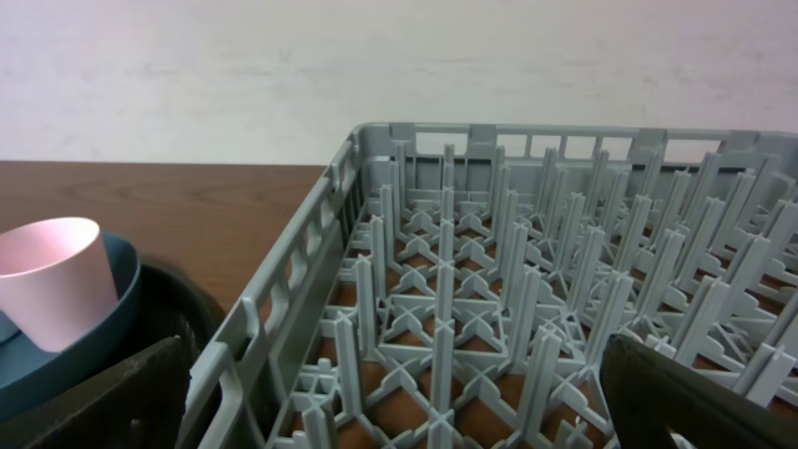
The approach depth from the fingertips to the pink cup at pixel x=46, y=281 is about 14.4 cm.
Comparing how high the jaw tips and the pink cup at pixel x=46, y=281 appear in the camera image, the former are lower.
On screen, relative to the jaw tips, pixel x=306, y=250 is higher.
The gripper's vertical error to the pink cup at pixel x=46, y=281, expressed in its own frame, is 6.9 cm down.
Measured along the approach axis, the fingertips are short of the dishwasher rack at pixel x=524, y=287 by 16.0 cm.
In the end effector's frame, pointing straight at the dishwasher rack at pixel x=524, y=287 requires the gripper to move down.
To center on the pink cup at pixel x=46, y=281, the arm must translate left.
